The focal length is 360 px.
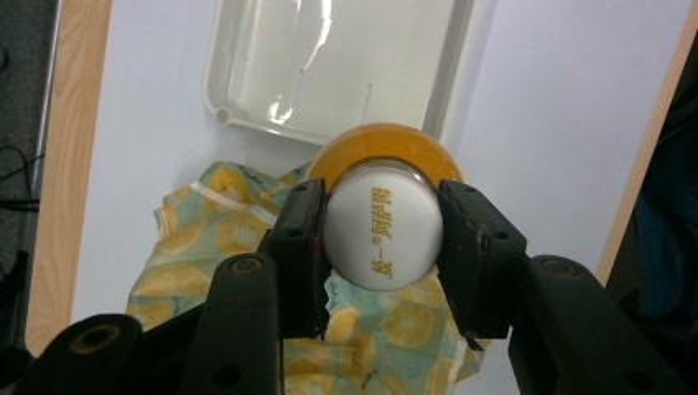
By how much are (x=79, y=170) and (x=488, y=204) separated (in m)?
0.452

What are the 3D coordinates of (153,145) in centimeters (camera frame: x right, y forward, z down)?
(-19.6, 35.8, -5.3)

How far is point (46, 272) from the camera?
418 millimetres

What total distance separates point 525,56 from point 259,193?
246 mm

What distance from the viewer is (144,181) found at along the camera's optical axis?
364 mm

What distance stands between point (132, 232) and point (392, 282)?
0.368 m

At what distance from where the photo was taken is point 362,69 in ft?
1.033

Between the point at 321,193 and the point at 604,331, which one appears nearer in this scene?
the point at 604,331

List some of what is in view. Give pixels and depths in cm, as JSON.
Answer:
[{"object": "small jar", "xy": [381, 223], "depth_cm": 9.2}, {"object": "lemon-print cloth", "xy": [214, 239], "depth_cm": 26.3}, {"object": "white tray", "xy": [247, 124], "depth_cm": 30.2}]

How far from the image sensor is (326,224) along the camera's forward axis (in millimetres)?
94

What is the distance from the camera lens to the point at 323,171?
0.124 m

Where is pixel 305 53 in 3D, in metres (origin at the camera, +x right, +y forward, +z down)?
(-0.039, 0.321, -0.130)

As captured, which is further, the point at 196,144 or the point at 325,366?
the point at 196,144

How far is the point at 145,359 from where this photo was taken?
0.061 m

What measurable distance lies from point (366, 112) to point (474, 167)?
4.22 inches

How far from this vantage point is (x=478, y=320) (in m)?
0.079

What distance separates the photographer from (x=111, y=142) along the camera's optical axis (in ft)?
1.197
